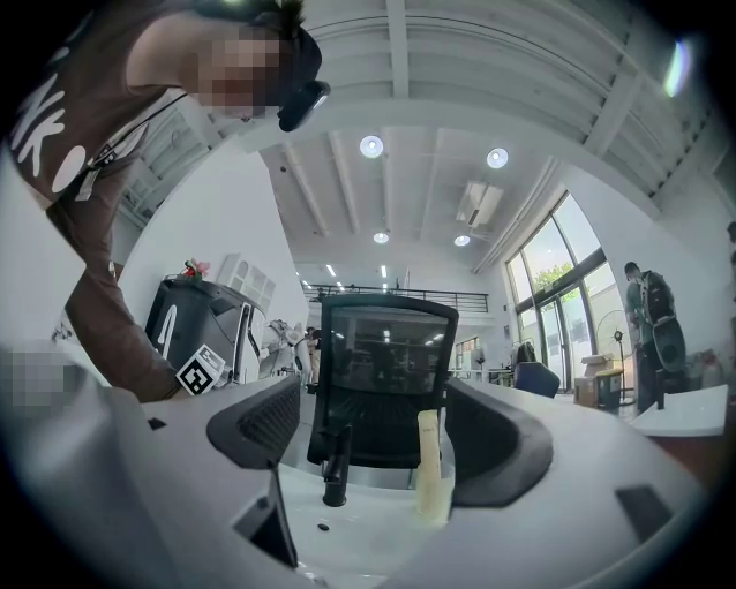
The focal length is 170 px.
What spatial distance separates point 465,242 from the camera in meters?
5.205

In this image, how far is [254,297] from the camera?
7.974 feet

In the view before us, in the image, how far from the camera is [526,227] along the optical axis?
364.7 cm

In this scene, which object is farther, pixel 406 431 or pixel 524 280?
pixel 524 280

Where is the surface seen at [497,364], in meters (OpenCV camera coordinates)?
(4.138, 2.257, 4.580)

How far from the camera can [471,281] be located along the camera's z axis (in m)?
6.001

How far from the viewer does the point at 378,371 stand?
1.904 ft

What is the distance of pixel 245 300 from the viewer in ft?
3.318

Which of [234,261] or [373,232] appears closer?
[234,261]

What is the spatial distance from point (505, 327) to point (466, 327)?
1.309 m

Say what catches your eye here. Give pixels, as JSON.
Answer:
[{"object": "cup", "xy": [435, 504]}]

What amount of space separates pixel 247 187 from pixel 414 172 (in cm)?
426.3

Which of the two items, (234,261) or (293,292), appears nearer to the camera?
(234,261)

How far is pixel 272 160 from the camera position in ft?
13.383

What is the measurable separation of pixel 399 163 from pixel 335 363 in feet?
17.550

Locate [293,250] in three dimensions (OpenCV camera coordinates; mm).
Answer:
(-3266, -1922, 7192)

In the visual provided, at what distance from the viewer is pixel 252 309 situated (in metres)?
1.072

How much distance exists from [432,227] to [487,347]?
462.1 centimetres
